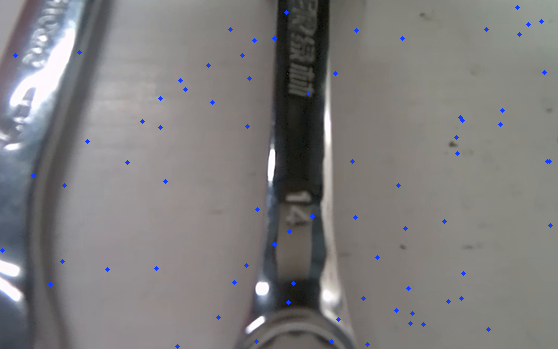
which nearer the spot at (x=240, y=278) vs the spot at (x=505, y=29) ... The spot at (x=240, y=278)
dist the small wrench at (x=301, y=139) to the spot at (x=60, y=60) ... 5 cm
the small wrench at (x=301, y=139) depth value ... 7 cm
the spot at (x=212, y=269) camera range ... 6 cm
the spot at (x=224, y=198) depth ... 7 cm
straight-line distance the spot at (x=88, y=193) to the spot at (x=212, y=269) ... 3 cm
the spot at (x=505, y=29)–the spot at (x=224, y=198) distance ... 8 cm
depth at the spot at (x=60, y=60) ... 8 cm
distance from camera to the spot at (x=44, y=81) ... 7 cm
